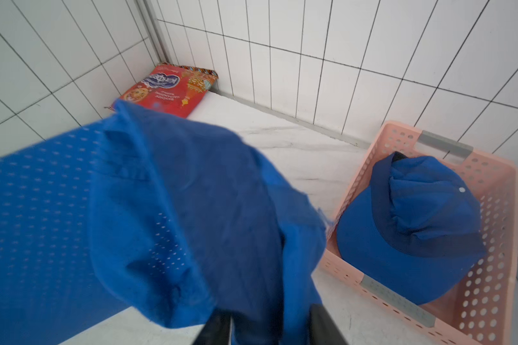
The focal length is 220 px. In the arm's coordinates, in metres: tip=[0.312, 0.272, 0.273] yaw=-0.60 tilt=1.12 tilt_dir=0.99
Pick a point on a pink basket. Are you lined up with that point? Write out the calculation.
Pink basket: at (501, 261)
Spot straight below the gripper: (270, 316)
Gap right in the picture ~ 0.299 m
Gap up in the picture ~ 0.093 m
Picture right, in the arm's axes = (cos(yaw), sin(yaw)) = (cos(-0.60), sin(-0.60)) = (0.825, -0.565)
Picture up, in the arm's axes = (-sin(yaw), cos(yaw)) = (0.565, 0.825)
Move = gap right * picture right + gap up * picture up = 0.299 * (0.825, -0.565) + 0.093 * (0.565, 0.825) = (0.299, -0.092) m
New position = tip + move = (0.312, 0.272) + (0.299, -0.092) = (0.611, 0.180) m
Length of the move = sqrt(0.299**2 + (-0.092)**2) = 0.313 m
Lined up (within 0.02 m)? 0.313 >= 0.02, so no
